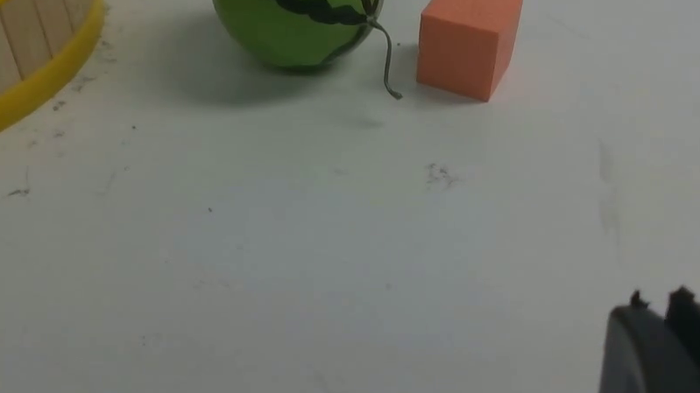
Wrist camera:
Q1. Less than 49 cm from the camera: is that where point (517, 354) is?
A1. Yes

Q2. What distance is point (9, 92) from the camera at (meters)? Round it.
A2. 0.33 m

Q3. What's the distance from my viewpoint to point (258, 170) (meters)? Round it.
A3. 0.32 m

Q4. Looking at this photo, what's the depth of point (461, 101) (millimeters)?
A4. 347 mm

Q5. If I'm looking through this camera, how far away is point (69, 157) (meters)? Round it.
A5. 0.33 m

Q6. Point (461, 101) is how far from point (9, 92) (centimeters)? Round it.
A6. 19 cm

